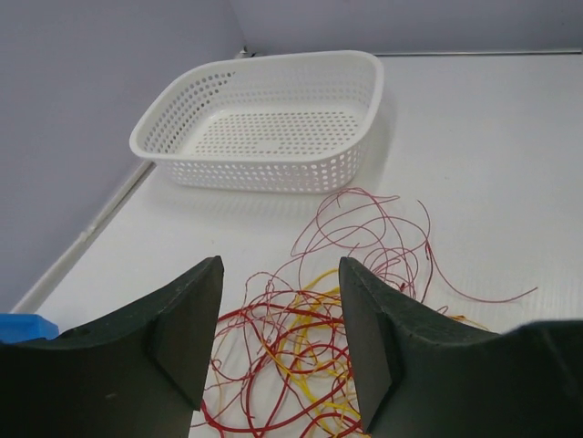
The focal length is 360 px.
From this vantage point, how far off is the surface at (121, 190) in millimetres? 594 millimeters
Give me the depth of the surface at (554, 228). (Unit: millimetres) 373 millimeters
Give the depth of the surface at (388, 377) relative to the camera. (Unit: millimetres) 75 millimeters
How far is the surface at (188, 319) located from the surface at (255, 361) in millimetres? 275 millimeters
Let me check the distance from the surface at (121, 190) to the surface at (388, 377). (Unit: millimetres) 611 millimeters
